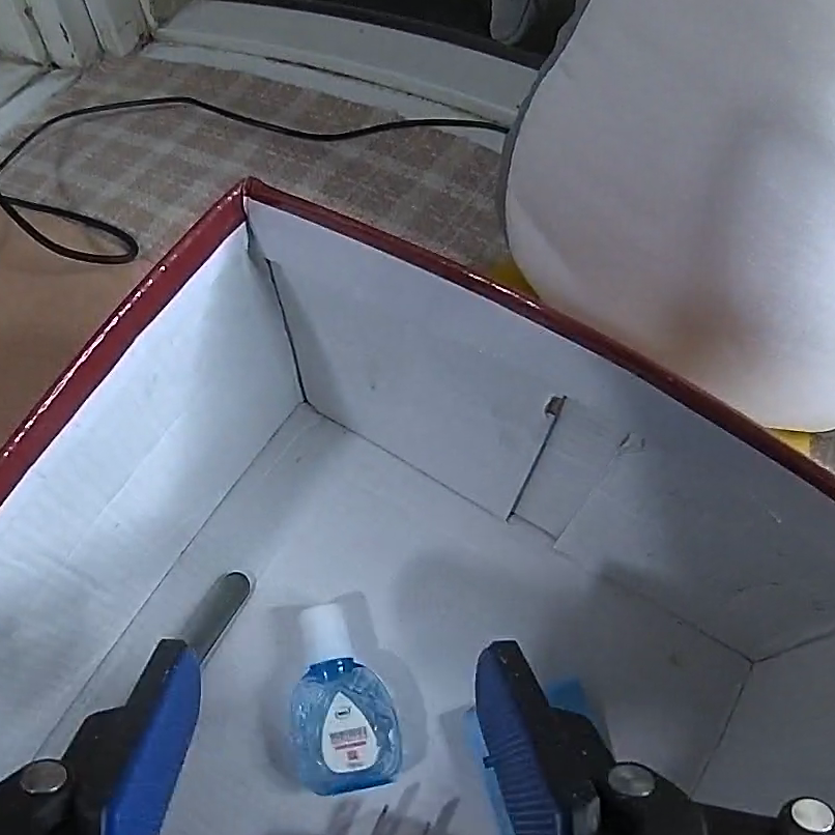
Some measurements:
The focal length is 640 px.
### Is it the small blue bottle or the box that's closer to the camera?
small blue bottle

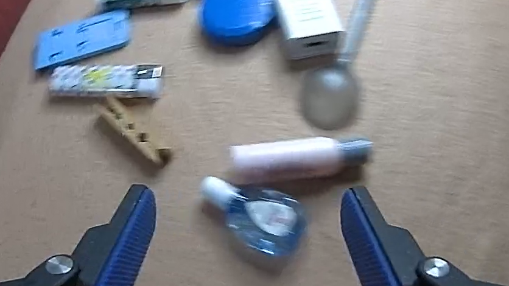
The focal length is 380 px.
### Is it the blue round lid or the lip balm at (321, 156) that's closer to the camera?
lip balm

